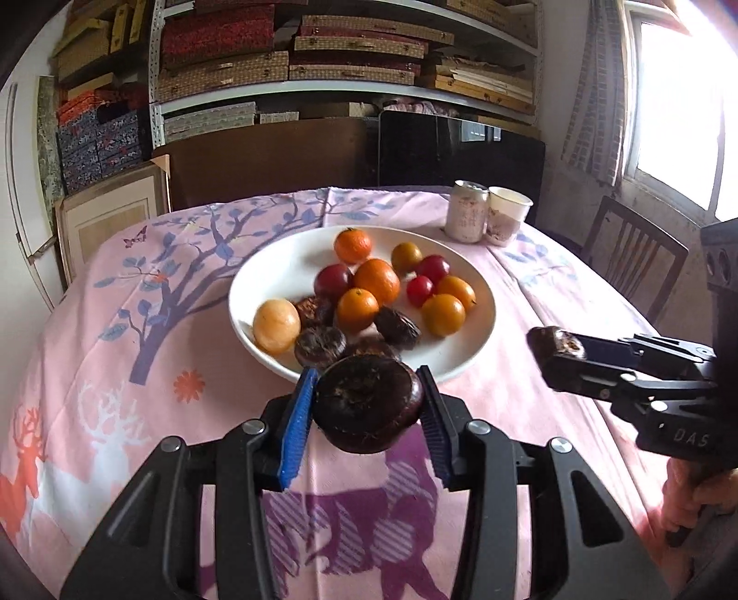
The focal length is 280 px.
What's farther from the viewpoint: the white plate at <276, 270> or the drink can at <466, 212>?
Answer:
drink can
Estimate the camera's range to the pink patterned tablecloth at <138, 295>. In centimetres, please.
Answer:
28.0
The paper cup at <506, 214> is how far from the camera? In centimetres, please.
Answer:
38.3
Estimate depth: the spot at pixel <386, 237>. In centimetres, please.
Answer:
36.3
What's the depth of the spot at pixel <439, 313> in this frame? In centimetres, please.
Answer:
23.3
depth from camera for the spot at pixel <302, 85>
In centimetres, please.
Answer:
85.0
